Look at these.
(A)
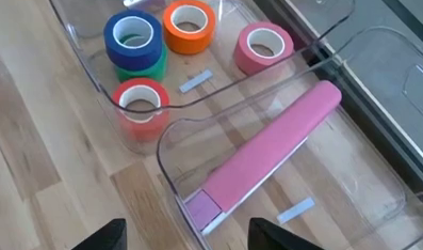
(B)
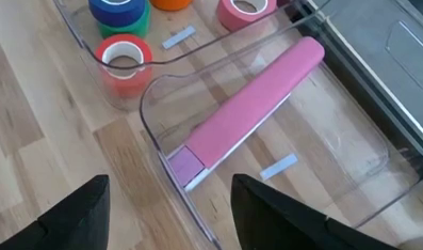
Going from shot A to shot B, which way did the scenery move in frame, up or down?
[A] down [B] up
B
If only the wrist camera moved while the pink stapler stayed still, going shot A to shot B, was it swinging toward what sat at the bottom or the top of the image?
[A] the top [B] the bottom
B
